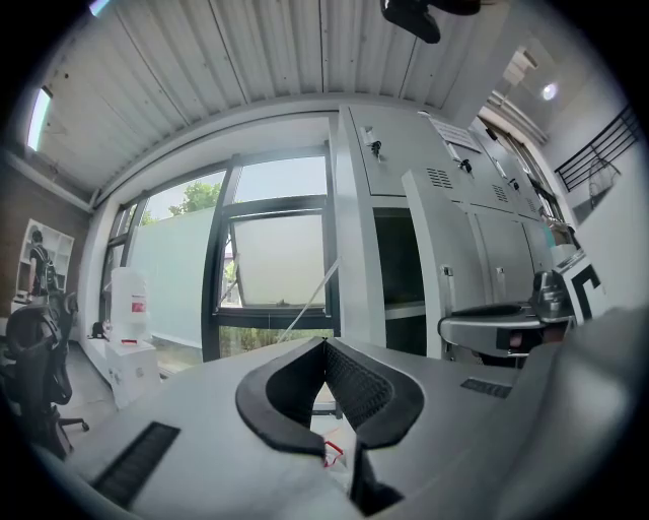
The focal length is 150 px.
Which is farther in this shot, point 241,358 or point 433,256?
point 433,256

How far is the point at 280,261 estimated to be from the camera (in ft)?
3.994

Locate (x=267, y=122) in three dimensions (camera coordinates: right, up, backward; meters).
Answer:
(-0.516, 1.222, -1.035)

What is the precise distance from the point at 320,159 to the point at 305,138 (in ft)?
0.830

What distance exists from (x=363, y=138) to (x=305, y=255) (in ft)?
3.089

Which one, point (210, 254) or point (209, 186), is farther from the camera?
point (209, 186)

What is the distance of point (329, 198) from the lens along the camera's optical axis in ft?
3.590

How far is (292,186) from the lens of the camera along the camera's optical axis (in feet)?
4.233

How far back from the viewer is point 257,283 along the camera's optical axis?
1.218 m

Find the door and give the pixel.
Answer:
(425,254)

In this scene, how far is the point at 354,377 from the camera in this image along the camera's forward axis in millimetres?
71

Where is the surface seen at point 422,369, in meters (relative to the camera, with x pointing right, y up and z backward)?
(0.046, -0.052, -0.057)

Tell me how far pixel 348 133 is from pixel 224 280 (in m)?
1.335

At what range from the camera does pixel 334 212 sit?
3.498 feet

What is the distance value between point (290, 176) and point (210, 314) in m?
1.358

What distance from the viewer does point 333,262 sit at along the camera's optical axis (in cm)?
101.4

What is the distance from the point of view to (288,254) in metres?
1.217

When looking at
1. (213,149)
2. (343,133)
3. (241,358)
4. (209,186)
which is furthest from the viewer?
(209,186)
